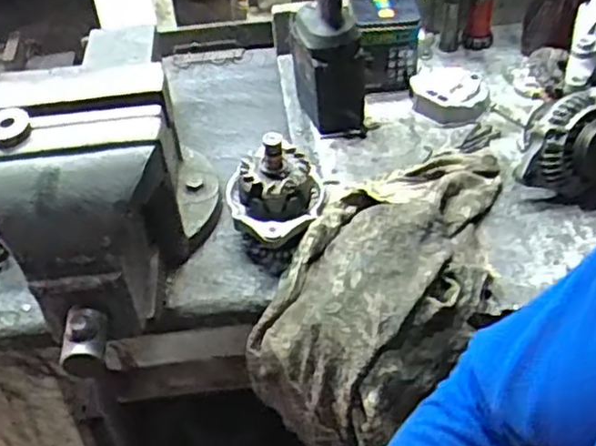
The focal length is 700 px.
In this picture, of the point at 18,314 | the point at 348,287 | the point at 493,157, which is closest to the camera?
the point at 348,287

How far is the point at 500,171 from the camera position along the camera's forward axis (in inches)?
36.31

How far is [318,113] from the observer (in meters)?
1.040

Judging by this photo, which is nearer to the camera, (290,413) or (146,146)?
(146,146)

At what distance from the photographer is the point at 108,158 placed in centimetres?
64.7

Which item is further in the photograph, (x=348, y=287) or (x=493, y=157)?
(x=493, y=157)

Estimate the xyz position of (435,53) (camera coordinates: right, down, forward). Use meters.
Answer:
(0.232, -0.286, 1.181)

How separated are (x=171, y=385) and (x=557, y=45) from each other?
0.823m

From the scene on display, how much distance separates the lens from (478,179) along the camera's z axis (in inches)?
35.59

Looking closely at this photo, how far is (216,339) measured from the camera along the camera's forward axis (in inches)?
35.24

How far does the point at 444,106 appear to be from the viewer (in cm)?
101.9

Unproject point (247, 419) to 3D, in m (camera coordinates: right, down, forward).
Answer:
(-0.088, 0.340, 1.243)

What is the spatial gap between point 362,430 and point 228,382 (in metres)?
0.476

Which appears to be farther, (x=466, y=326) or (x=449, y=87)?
(x=449, y=87)

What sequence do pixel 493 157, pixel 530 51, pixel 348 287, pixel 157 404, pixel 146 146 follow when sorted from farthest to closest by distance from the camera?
pixel 157 404, pixel 530 51, pixel 493 157, pixel 348 287, pixel 146 146

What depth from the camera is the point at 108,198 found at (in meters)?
0.649

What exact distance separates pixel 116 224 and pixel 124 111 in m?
0.110

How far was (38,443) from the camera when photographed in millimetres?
1018

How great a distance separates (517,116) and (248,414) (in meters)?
0.667

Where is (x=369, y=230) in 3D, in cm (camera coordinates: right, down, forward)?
(8.3, 0.9, 81.7)

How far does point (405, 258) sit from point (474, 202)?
0.488ft

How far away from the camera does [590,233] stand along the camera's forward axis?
2.854ft

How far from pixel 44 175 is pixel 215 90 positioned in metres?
0.579
